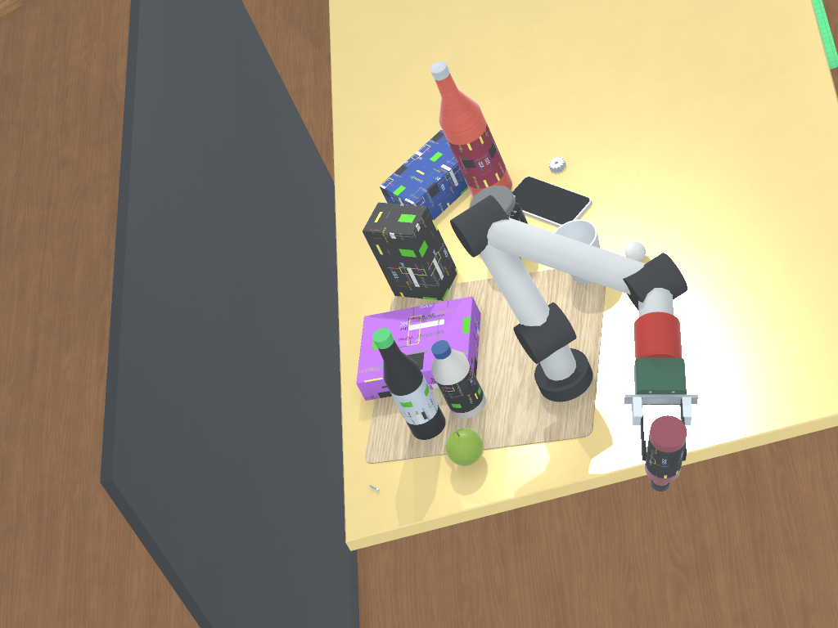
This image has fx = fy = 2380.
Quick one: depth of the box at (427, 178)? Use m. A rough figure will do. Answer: The camera is 4.3 m from the box at (427, 178).
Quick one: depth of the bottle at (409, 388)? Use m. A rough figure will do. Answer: The camera is 3.8 m from the bottle at (409, 388).
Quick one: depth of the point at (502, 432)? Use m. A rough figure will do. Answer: The camera is 3.9 m from the point at (502, 432).
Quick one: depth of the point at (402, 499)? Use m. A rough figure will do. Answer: The camera is 3.9 m from the point at (402, 499).
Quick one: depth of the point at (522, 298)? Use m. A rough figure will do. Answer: The camera is 3.8 m from the point at (522, 298).
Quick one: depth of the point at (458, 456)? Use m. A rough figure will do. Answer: The camera is 3.8 m from the point at (458, 456).
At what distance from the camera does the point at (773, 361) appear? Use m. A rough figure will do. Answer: Somewhere near 3.8 m.
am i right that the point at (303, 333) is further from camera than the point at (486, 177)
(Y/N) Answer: Y
